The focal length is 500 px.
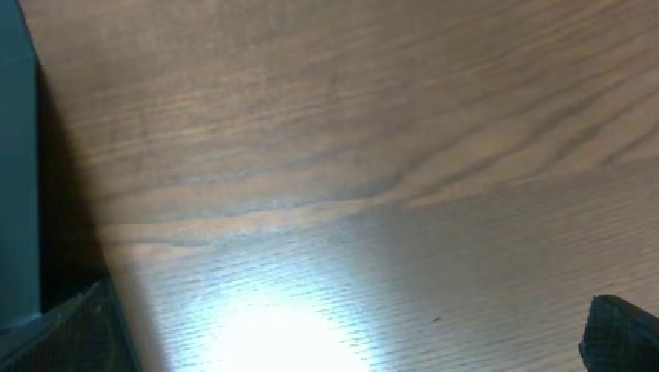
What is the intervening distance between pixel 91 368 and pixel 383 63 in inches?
11.43

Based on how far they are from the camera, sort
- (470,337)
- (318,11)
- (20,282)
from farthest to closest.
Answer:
(470,337) > (318,11) > (20,282)

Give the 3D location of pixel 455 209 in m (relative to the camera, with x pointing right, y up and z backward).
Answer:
(0.091, -0.017, -0.357)

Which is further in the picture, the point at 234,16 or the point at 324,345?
the point at 324,345

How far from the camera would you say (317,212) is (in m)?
0.36

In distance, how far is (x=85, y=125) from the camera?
360 millimetres

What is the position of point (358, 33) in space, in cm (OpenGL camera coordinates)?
(2.1, 10.7, -34.3)

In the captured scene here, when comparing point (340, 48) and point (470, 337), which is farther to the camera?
point (470, 337)

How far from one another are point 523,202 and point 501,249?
0.124 feet

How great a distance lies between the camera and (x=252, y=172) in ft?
1.18

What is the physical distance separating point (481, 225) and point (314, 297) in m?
0.13

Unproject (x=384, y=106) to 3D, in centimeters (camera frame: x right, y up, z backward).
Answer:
(3.9, 5.6, -35.0)

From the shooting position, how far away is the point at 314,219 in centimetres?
36.2

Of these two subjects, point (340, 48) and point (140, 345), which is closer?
point (340, 48)

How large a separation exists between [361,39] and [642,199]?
232 mm

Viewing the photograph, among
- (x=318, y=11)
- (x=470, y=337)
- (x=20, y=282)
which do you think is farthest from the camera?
(x=470, y=337)

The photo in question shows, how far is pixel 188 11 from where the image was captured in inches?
13.61

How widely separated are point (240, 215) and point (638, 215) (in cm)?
28.7

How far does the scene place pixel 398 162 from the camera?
0.35 metres

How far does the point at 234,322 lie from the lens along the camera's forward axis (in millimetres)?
375

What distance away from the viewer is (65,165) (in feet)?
1.19

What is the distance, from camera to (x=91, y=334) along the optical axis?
94mm

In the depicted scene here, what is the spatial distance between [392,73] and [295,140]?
0.08 m
